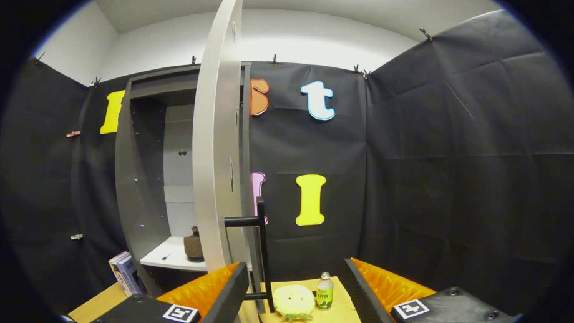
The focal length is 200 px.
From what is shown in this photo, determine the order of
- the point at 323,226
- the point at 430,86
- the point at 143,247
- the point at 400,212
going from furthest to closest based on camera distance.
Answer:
the point at 323,226
the point at 400,212
the point at 430,86
the point at 143,247

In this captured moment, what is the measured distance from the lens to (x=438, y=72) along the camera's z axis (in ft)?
2.023

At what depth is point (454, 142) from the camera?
593 millimetres

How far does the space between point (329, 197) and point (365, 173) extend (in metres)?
0.265

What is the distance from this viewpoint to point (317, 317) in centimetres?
54.0

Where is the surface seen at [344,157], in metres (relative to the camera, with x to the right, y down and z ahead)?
(0.317, -0.031, 1.096)

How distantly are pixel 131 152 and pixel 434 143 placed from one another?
1.104m

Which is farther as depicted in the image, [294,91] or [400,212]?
[294,91]

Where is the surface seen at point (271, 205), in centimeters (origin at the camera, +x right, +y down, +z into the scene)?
(-8.3, 26.1, 102.9)

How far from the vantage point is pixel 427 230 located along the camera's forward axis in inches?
26.89

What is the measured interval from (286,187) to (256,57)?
35.88 inches

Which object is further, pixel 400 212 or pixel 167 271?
pixel 400 212

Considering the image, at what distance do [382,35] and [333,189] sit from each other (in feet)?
5.062

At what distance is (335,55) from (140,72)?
130.6 centimetres

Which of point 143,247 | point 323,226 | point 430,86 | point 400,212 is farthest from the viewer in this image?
point 323,226

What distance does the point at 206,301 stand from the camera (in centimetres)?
8.2

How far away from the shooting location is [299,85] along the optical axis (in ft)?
3.601

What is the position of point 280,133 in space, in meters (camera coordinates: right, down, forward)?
(-0.035, -0.170, 1.066)

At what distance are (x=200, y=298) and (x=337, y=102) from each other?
3.902 feet

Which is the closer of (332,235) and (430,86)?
(430,86)

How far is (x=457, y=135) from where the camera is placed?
579 mm

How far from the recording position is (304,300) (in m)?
0.599

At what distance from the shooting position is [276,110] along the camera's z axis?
42.25 inches
